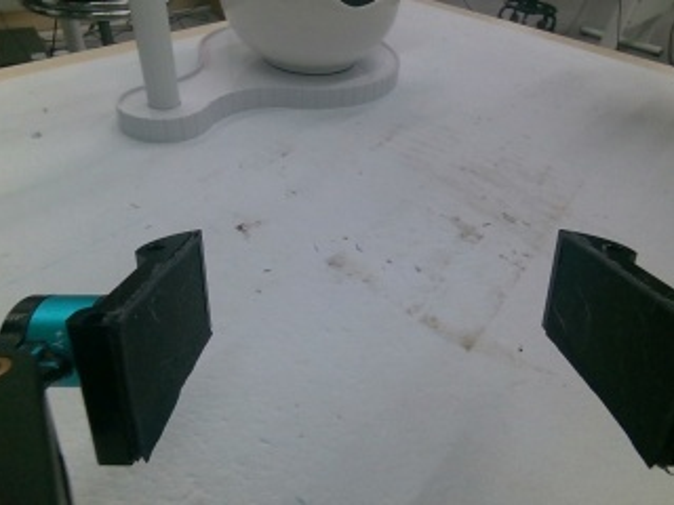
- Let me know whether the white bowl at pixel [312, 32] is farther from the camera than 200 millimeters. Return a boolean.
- True
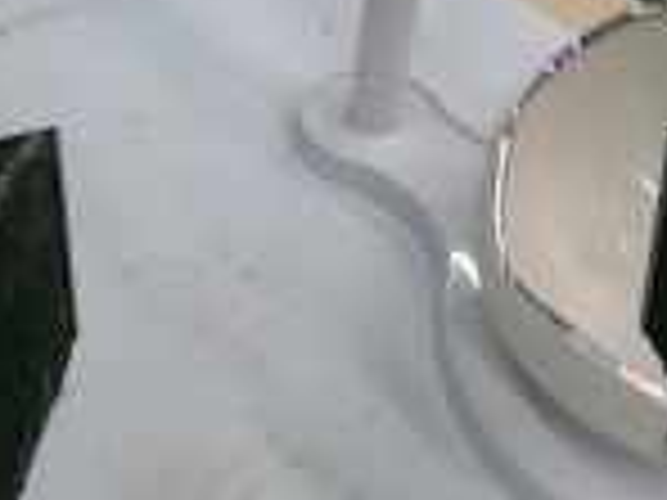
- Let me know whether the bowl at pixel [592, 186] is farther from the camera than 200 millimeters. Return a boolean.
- True
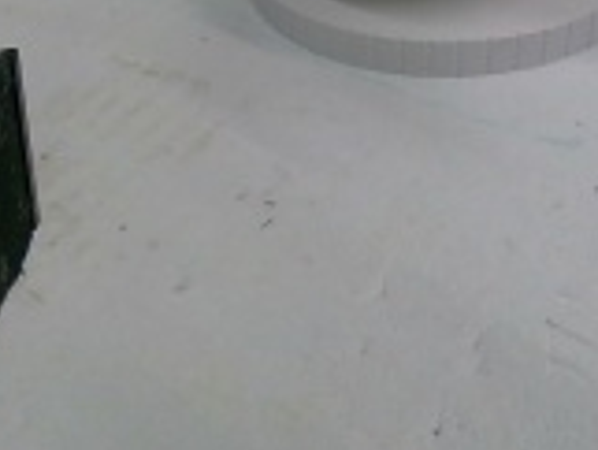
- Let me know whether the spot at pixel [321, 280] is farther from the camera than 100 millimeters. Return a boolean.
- True
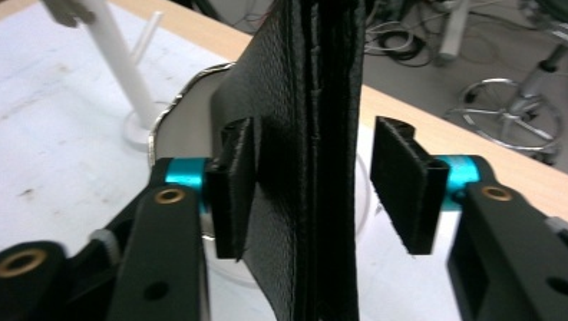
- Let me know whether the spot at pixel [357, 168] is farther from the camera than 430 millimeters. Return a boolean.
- False
